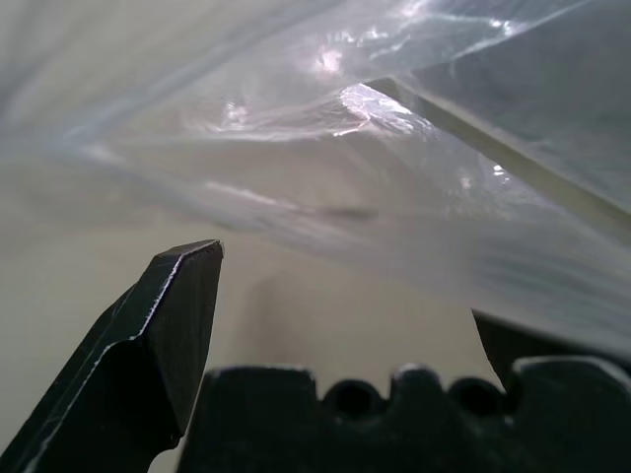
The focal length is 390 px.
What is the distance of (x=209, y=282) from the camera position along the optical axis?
90mm

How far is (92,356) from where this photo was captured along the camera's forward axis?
0.185 ft

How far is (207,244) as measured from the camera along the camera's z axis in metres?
0.092

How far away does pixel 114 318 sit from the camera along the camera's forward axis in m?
0.062

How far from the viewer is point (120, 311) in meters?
0.063

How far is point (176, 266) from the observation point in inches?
2.89

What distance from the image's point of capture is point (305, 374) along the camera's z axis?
57mm

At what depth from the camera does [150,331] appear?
0.196 ft

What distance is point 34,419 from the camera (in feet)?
0.172
